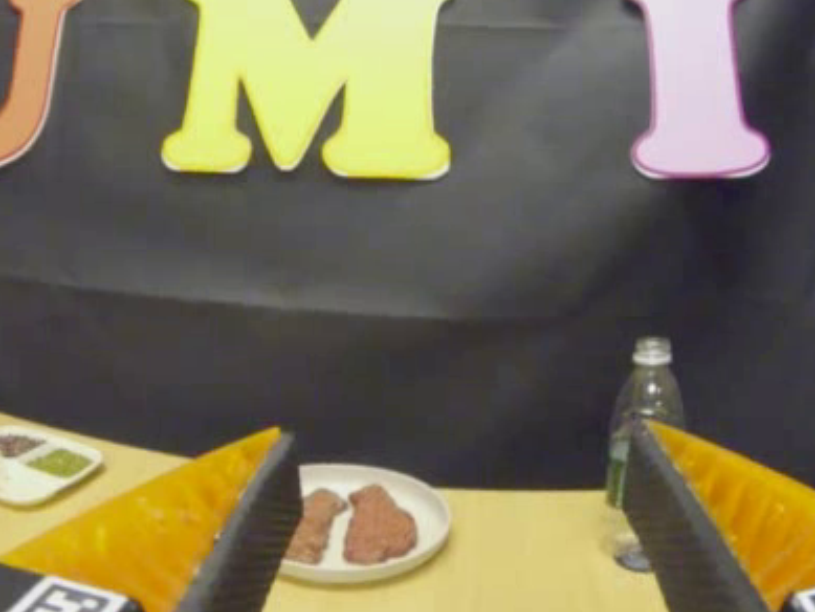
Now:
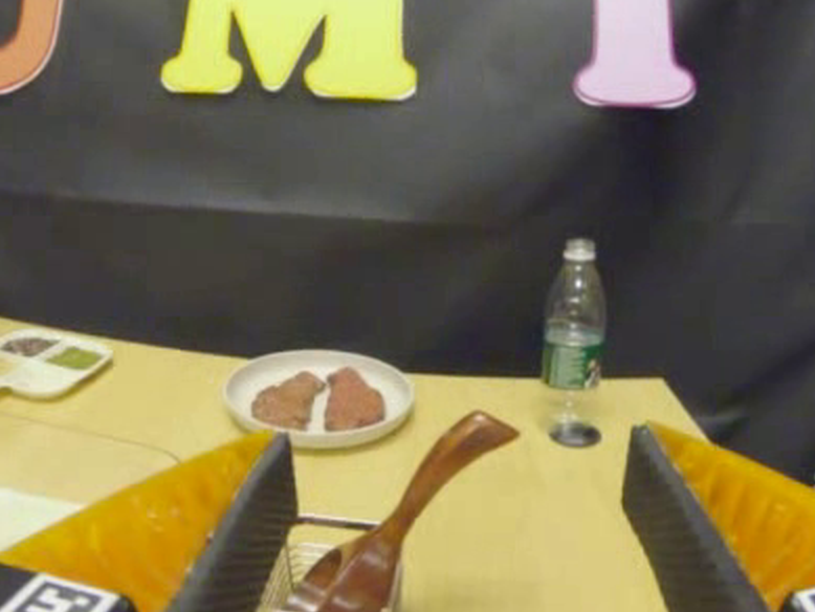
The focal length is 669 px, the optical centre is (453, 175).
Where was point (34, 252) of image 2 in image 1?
[26, 344]
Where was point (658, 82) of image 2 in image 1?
[727, 148]
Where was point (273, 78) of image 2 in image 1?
[287, 155]
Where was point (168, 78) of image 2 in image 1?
[170, 155]
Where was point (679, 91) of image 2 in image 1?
[751, 157]
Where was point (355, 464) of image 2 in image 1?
[379, 604]
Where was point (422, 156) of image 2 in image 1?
[458, 242]
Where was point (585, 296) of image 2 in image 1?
[659, 403]
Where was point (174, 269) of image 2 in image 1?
[179, 367]
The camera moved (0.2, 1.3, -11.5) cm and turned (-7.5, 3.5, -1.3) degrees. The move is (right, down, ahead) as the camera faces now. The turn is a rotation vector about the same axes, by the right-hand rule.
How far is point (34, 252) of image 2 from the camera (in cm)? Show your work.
Same point in image 1: (26, 344)
Lens distortion: too large to triangulate
Depth by eye ≈ 82.1 cm
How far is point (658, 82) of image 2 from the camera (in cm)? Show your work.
Same point in image 1: (727, 148)
Lens distortion: too large to triangulate
Depth by eye ≈ 83.3 cm
